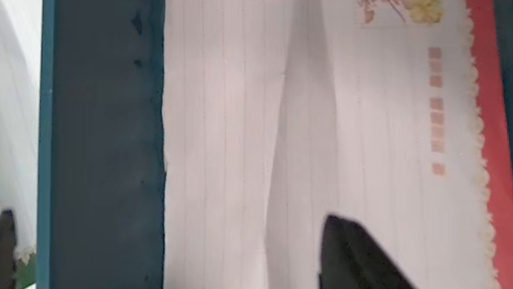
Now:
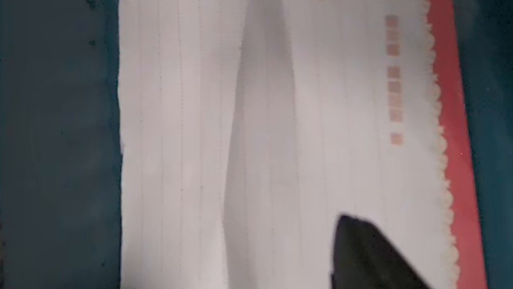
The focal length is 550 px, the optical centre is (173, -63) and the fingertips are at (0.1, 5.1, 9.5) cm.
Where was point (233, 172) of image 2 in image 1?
[275, 194]
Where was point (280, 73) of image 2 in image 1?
[323, 99]
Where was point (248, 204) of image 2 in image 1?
[290, 227]
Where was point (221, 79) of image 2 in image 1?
[265, 103]
